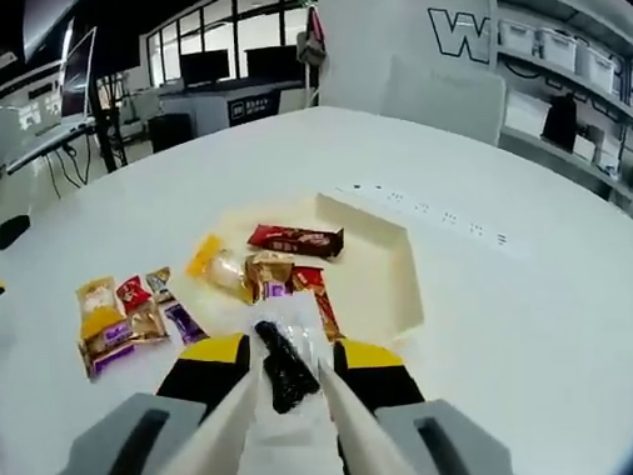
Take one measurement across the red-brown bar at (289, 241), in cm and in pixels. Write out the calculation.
Physical size ≈ 9.5 cm
Edge pixels: (248, 238), (343, 245)
Apparent size = √((343 - 248)² + (245 - 238)²) = 95 px
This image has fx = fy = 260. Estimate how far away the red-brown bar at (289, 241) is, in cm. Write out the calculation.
Depth = focal length · physical size / apparent size = 260 · 9.5 / 95 = 26.0 cm
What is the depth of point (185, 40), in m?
3.939
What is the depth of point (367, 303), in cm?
21.0
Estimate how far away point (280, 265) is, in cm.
21.7
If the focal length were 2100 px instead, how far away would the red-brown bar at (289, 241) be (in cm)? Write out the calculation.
Depth = focal length · physical size / apparent size = 2100 · 9.5 / 95 = 210.0 cm
